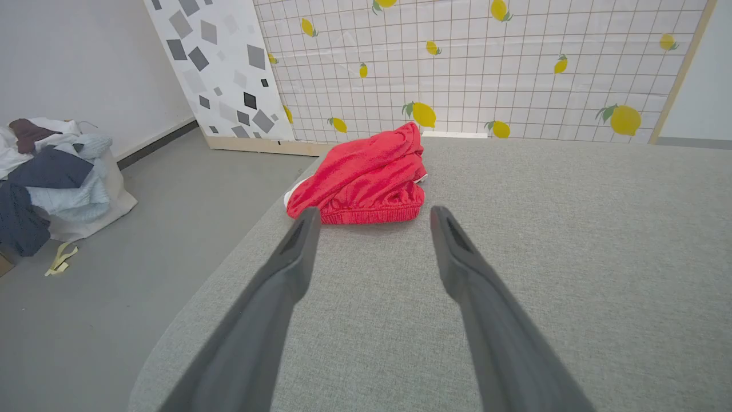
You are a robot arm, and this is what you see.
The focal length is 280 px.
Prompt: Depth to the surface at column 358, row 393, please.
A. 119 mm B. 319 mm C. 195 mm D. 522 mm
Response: C

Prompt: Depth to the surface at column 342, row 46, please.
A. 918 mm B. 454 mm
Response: A

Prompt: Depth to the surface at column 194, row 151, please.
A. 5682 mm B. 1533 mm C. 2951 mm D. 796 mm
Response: B

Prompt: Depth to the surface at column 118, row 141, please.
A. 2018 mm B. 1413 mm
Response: B

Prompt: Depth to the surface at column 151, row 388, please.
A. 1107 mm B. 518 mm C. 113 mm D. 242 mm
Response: D

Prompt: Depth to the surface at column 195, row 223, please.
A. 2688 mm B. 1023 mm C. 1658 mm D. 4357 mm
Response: B

